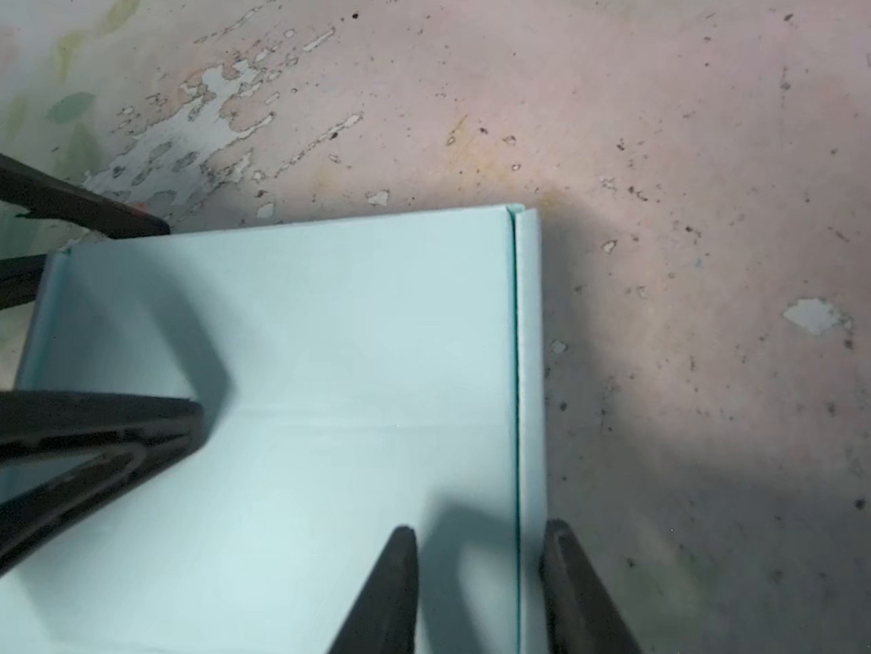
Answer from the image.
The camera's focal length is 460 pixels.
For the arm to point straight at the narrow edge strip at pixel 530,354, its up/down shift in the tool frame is 2.4 centimeters up.
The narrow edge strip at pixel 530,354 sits 4.1 centimeters from the gripper's fingertips.
